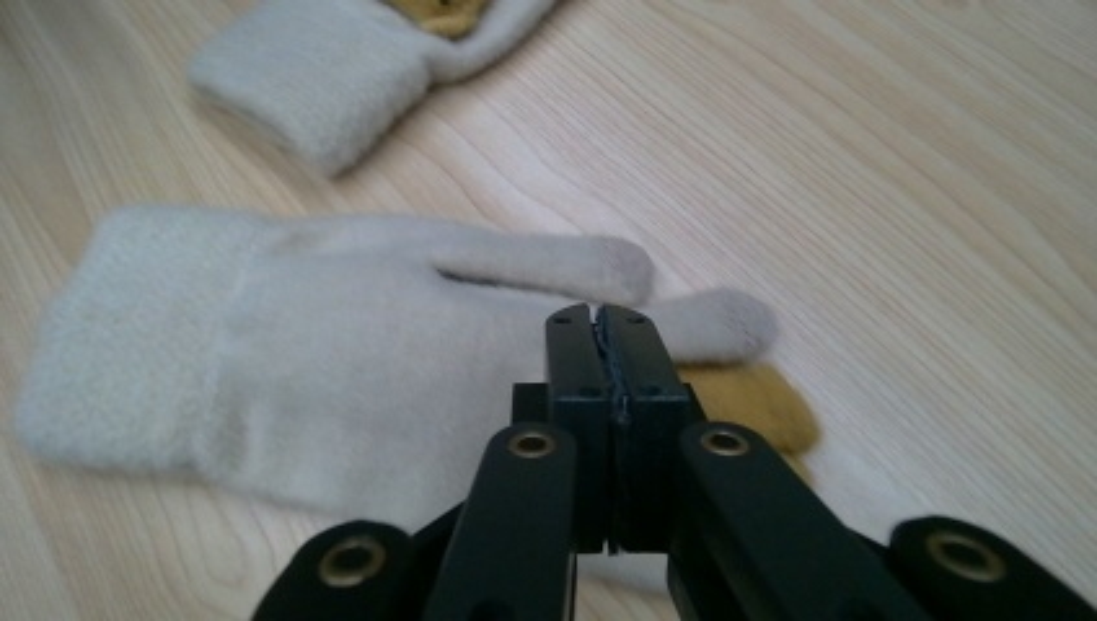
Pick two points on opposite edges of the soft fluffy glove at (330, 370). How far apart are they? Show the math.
Physical span ≈ 8.0 cm
Opposite edges: (317, 506), (346, 218)
Span in pixels = √((346 − 317)² + (506 − 218)²) = 289 px
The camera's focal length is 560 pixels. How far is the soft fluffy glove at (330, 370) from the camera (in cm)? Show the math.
Depth = focal length × physical span / span in pixels = 560 × 8.0 / 289 = 15.5 cm
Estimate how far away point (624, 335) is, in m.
0.09
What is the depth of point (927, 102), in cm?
19.4
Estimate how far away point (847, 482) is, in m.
0.15
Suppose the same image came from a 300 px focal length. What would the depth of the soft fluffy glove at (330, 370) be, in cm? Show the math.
Depth = focal length × physical span / span in pixels = 300 × 8.0 / 289 = 8.3 cm
